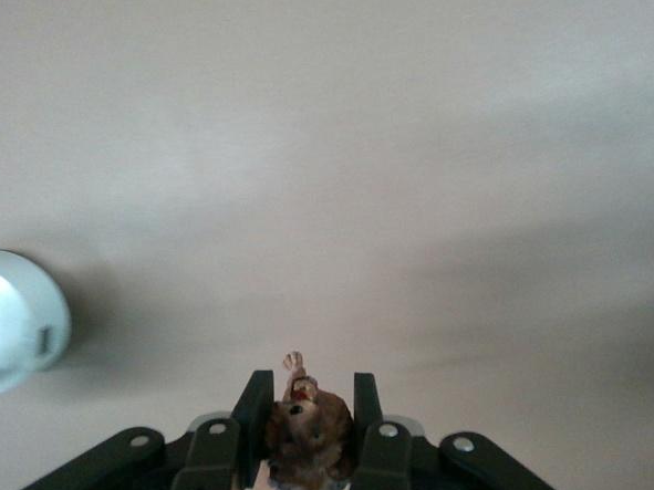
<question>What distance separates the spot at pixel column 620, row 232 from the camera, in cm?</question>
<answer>31.0 cm.</answer>
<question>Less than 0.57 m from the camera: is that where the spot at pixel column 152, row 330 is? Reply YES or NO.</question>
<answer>YES.</answer>
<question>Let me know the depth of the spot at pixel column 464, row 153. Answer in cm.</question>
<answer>31.3 cm.</answer>
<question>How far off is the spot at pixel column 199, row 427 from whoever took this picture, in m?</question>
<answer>0.119 m.</answer>
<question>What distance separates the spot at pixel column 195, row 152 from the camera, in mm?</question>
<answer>340 mm.</answer>
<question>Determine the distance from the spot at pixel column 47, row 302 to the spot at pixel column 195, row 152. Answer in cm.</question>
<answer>18.5 cm.</answer>
